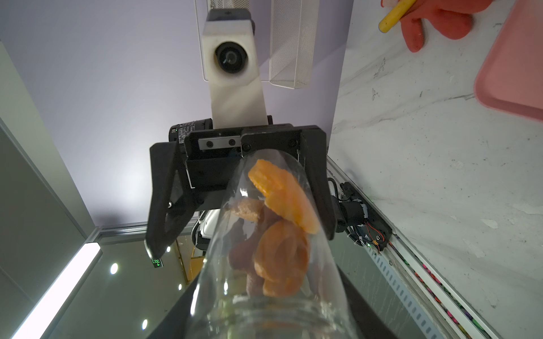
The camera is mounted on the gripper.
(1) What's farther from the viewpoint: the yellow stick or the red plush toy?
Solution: The yellow stick.
